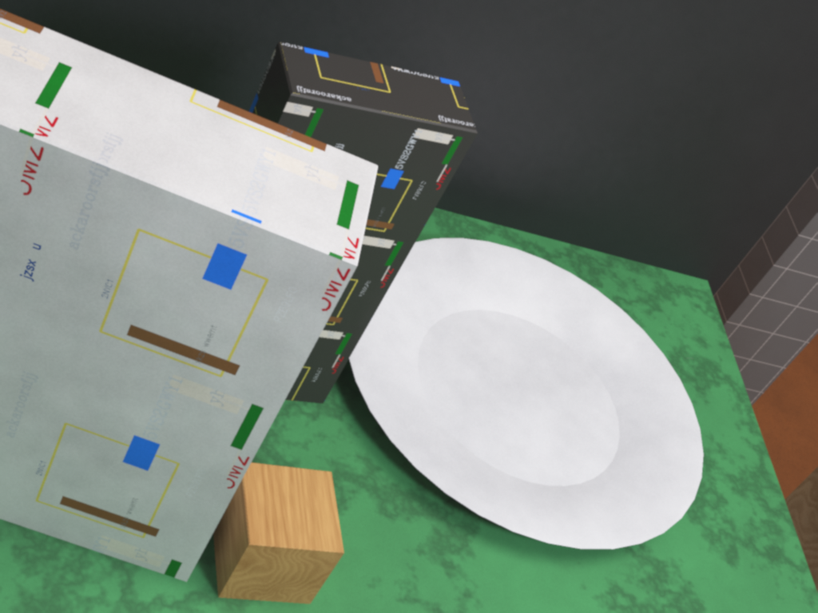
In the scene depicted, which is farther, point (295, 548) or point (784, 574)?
point (784, 574)

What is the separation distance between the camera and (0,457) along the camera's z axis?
1.671 feet

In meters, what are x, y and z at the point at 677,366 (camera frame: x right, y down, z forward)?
(0.162, 0.036, 0.793)

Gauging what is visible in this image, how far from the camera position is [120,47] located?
70.1 cm

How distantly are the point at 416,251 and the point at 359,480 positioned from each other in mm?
164

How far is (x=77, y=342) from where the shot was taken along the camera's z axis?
46.4cm

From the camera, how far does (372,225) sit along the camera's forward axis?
0.565 m

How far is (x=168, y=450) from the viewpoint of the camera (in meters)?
0.497

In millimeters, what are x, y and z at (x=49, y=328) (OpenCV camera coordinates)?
(-126, 8, 461)

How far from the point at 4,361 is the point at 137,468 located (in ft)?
0.221

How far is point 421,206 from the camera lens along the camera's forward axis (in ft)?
1.847

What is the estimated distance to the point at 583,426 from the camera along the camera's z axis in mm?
714

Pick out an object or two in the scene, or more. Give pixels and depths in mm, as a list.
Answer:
- plate (530, 397): 713 mm

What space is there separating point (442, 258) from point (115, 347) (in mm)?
314

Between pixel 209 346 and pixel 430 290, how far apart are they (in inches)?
11.23

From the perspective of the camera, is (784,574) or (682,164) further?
(682,164)

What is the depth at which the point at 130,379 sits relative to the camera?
1.553 feet

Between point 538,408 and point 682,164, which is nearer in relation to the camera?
point 538,408
